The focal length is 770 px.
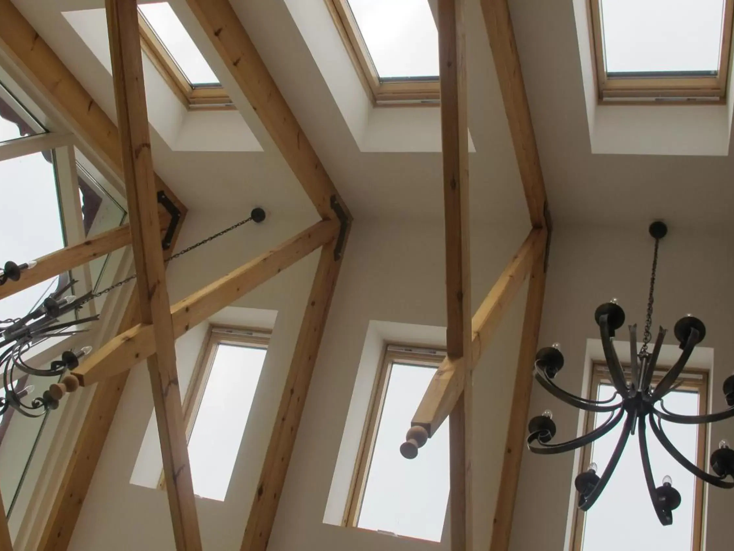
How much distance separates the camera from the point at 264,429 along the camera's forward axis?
4.36 metres

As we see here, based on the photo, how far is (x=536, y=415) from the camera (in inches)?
157

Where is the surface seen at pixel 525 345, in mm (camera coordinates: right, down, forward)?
(811, 358, 3951)

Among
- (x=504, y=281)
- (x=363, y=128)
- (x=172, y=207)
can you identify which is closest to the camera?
(x=504, y=281)

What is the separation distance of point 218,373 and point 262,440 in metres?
0.80

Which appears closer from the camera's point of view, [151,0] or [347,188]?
[151,0]

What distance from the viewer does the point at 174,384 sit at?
324 centimetres

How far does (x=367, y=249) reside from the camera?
15.7 ft

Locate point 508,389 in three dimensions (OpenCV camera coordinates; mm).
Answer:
(743, 595, 4049)

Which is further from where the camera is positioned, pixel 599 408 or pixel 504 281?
pixel 504 281

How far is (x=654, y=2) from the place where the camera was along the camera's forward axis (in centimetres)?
367

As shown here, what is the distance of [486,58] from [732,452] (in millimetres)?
1972

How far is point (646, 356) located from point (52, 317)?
2.34 m

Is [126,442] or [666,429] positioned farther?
[126,442]

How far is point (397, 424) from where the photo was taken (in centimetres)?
446

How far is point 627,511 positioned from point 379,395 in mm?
1510

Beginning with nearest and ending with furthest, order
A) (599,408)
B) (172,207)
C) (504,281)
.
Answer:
1. (599,408)
2. (504,281)
3. (172,207)

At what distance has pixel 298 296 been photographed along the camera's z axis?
471 cm

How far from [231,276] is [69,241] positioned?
1.48 metres

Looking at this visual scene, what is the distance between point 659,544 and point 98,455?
124 inches

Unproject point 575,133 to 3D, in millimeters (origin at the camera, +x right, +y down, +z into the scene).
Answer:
(1038, -706, 3846)

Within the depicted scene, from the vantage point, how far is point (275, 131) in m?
4.12

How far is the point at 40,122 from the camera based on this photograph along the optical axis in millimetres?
4626
